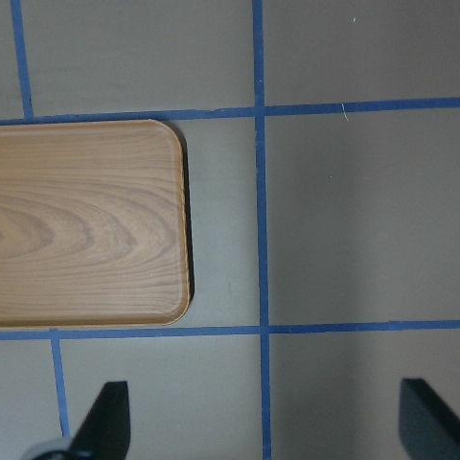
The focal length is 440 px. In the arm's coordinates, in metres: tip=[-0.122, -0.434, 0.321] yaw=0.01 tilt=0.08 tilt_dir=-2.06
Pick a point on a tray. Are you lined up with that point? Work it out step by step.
Tray: pixel (53, 224)
Going straight down, the gripper lands at: (250, 230)
Gap right in the image: about -0.217 m
Gap up in the image: about 0.007 m
Image right, in the arm's axes = (cos(yaw), sin(yaw)) = (cos(0.01), sin(0.01)) = (1.000, 0.010)
Image up, in the arm's axes = (-sin(yaw), cos(yaw)) = (-0.010, 1.000)
Move = gap right * image right + gap up * image up = -0.217 * (1.000, 0.010) + 0.007 * (-0.010, 1.000) = (-0.217, 0.005) m
Target = tip + move = (-0.122, -0.434) + (-0.217, 0.005) = (-0.339, -0.429) m
Length of the move = sqrt((-0.217)^2 + 0.005^2) = 0.217 m
Lined up (within 0.02 m)? 0.217 >= 0.02, so no
